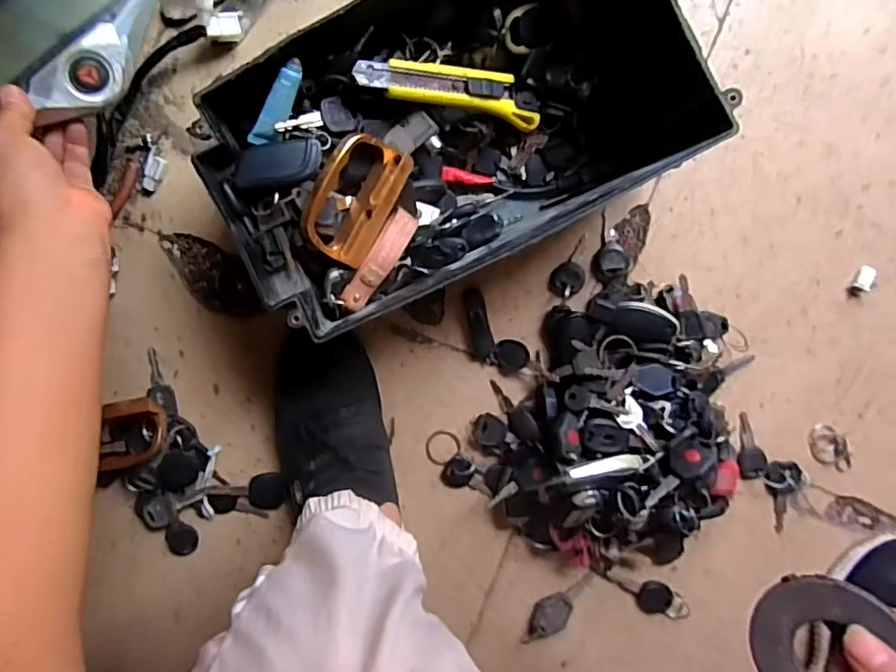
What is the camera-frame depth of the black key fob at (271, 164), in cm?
43.5
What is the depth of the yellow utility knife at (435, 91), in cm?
46.4
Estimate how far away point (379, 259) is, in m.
0.448
